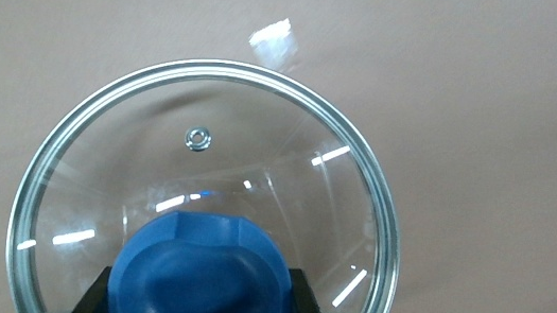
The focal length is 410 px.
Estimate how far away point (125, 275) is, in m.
0.131
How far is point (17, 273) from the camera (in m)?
0.173
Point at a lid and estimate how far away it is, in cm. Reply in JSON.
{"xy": [222, 137], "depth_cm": 25.3}
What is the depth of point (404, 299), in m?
0.280
